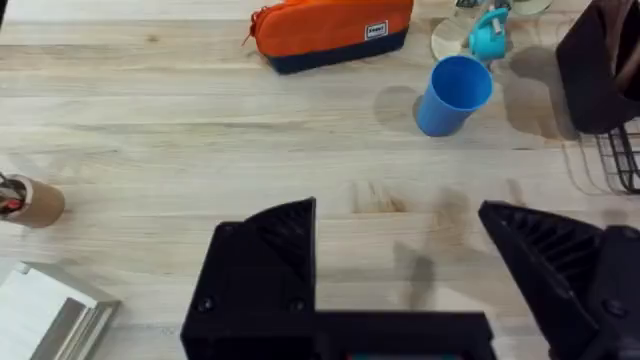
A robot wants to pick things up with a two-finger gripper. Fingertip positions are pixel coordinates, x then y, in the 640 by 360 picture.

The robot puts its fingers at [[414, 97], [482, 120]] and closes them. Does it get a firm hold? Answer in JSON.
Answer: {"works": true}

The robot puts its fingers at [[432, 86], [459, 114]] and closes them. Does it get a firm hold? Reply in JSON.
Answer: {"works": false, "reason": "too_narrow"}

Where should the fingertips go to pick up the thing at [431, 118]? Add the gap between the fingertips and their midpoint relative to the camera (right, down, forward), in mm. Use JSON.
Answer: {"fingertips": [[422, 77], [484, 113]], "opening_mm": 90, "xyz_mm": [174, -114, 467]}

